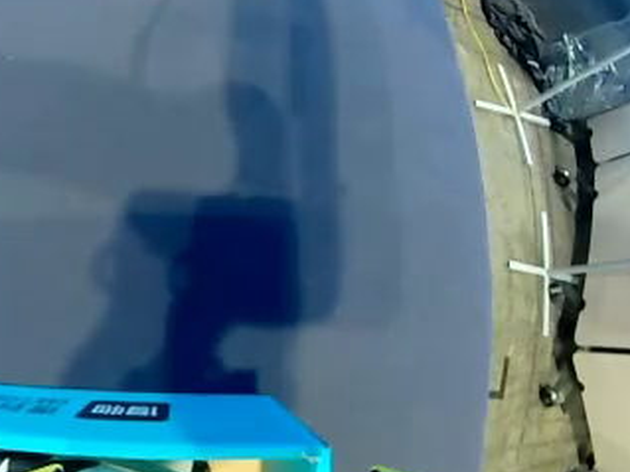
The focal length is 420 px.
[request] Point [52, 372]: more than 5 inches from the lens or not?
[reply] yes
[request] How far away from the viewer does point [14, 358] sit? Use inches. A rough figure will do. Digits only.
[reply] 10
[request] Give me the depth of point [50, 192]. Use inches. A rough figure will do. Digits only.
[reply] 12
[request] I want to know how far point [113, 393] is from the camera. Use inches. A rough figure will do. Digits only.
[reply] 11
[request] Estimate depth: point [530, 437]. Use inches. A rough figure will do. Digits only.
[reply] 52
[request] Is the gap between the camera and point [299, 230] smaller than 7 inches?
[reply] no
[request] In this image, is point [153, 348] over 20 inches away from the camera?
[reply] no
